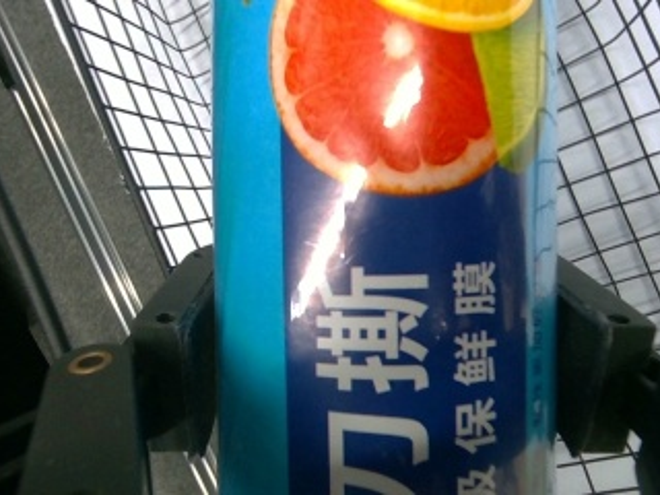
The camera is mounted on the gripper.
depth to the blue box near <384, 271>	5 centimetres
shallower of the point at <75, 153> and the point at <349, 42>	The point at <349, 42>
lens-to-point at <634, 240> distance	16 centimetres
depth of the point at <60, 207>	103 centimetres
